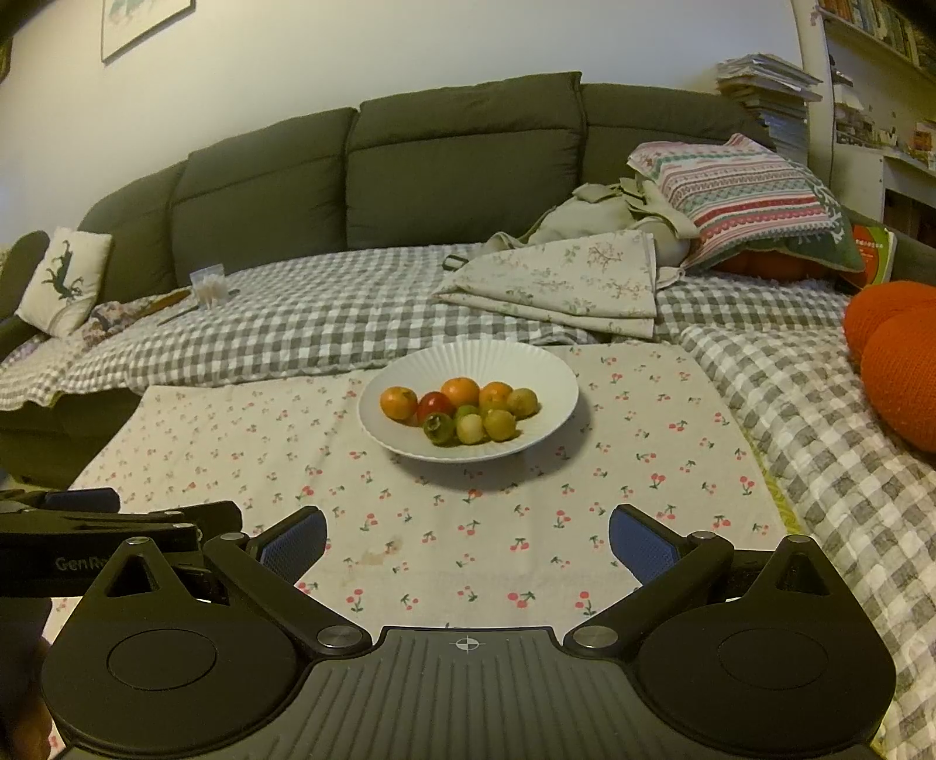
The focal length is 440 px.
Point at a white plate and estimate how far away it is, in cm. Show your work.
Pixel: (521, 365)
Opposite edges: (358, 401), (577, 401)
Size in pixels = 577 - 358 = 219 px
True size ≈ 21.3 cm
Depth = focal length · true size / size in pixels = 440 · 21.3 / 219 = 42.8 cm
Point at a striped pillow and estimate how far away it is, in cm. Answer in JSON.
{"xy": [742, 193], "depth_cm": 54.5}
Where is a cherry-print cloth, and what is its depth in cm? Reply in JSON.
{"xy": [505, 542], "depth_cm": 31.2}
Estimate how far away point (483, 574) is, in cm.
28.9
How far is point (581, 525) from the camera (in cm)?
31.5
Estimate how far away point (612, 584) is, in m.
0.265
